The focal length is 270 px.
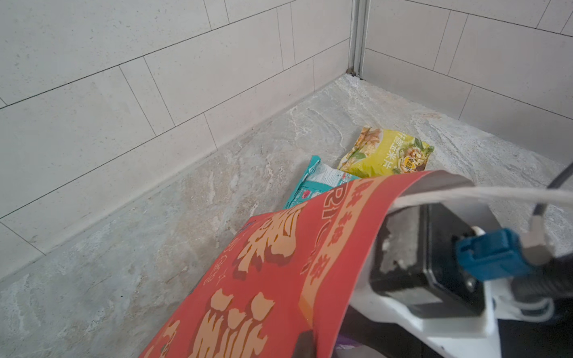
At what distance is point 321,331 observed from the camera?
8.2 cm

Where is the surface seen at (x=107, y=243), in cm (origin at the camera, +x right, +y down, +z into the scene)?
(-27.0, 9.2, 44.4)

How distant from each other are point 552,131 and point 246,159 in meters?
0.65

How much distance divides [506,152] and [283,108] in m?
0.48

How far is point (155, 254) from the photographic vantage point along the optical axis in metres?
0.42

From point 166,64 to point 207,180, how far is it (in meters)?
0.19

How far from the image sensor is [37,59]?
1.261 feet

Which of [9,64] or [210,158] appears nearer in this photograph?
[9,64]

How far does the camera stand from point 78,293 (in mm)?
396

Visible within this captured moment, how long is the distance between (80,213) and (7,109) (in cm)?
17.3

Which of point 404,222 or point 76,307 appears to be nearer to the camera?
point 404,222

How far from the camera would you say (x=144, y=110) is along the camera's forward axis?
0.49 metres

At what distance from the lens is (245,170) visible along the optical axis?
0.51 m

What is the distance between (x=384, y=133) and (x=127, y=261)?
0.47 m

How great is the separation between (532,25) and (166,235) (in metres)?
0.75

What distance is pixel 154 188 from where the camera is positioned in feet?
1.67

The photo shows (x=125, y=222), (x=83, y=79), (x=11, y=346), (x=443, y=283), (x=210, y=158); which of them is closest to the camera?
(x=443, y=283)

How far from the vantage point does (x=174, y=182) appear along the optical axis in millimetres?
512

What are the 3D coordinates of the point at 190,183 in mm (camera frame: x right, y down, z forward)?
(-170, 9, 507)

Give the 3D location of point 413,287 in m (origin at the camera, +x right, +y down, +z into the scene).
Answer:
(0.042, 0.034, 0.086)

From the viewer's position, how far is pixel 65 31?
0.38 meters

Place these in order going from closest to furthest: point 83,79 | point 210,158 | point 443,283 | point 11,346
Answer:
point 443,283
point 11,346
point 83,79
point 210,158

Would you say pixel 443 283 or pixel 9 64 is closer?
pixel 443 283
